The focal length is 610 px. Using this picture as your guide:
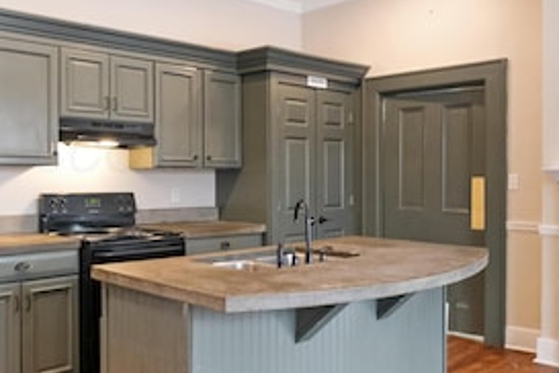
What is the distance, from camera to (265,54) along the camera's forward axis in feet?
15.5

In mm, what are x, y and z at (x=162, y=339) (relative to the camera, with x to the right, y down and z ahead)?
(-423, 539, 2143)

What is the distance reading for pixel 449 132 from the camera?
5.14m

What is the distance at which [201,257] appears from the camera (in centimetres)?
268

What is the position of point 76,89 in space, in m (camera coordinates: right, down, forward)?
(-1.31, -0.63, 3.73)

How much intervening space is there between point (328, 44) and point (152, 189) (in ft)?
7.36

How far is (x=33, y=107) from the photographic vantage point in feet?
11.4

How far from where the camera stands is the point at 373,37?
17.9 feet

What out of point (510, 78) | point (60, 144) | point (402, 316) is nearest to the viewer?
point (402, 316)

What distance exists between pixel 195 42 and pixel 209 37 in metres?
0.17

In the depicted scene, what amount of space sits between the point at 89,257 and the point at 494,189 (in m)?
2.97

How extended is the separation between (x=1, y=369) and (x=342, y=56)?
154 inches

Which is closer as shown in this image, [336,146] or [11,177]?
[11,177]

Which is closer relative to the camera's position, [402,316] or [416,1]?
[402,316]

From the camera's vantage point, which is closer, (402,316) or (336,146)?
(402,316)

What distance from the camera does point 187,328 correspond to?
2.04m

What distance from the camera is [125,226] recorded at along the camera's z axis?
4293 mm

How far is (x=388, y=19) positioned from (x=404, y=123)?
90 centimetres

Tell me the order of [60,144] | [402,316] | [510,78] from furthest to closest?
[510,78]
[60,144]
[402,316]

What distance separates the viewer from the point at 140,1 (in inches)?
179

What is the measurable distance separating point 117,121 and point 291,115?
1.50 m

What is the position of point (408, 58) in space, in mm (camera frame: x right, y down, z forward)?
(1019, -1069, 5252)

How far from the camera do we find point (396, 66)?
5326mm
